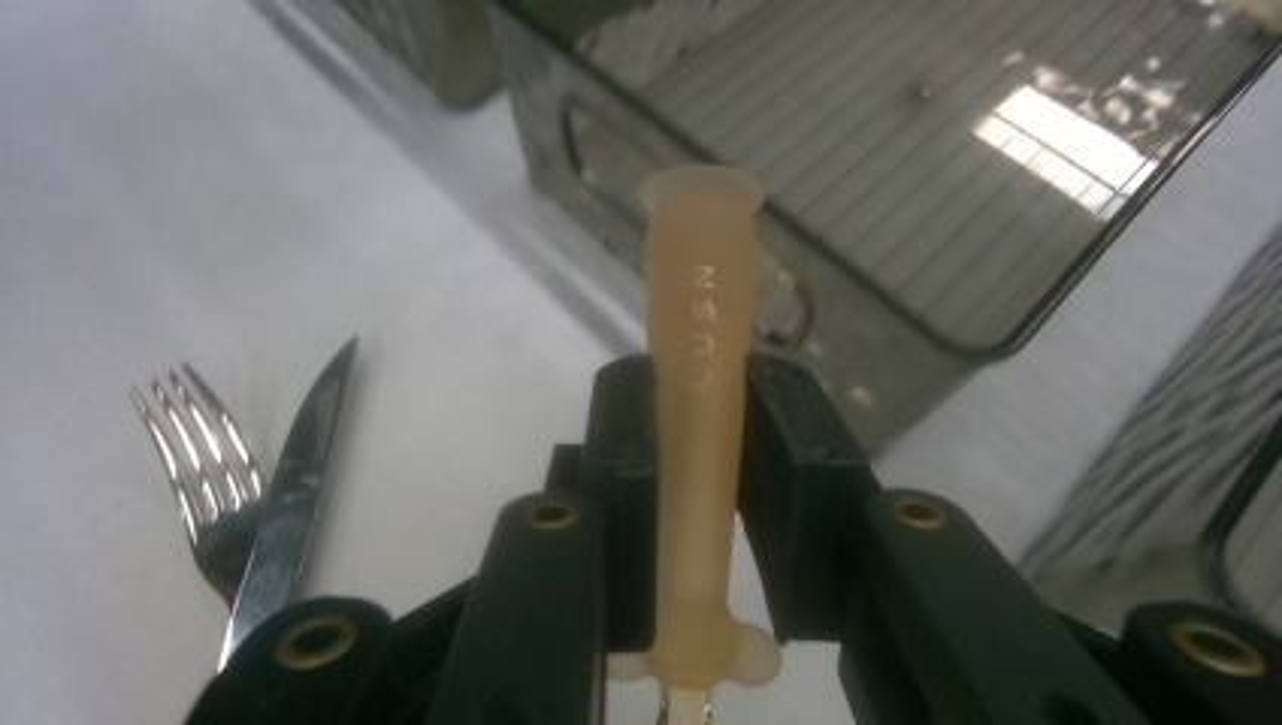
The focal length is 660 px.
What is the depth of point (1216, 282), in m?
0.21
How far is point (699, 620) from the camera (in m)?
0.09
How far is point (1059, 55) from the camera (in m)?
0.25
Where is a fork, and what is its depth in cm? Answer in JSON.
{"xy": [210, 466], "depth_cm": 19.0}
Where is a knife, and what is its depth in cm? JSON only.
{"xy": [273, 569], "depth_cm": 17.0}
